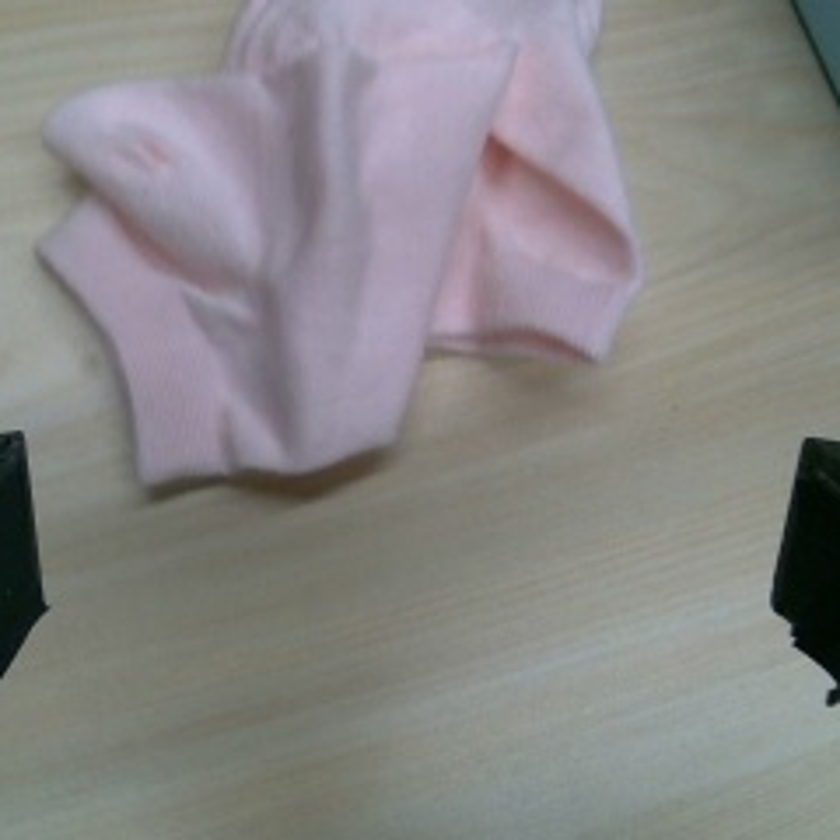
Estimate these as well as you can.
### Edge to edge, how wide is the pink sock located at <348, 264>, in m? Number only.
0.093

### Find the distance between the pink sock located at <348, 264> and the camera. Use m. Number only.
0.181

